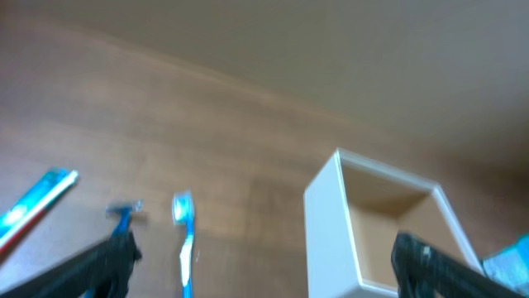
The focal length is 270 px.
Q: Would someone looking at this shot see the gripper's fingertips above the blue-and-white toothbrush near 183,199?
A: No.
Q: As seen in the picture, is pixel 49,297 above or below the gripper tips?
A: Pixel 49,297 appears below the gripper tips in the picture.
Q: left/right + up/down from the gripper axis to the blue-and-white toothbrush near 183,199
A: You'd move 10.6 centimetres to the left and 13.9 centimetres down.
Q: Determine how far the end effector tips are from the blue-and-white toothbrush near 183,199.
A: Around 27.6 centimetres, I'd say.
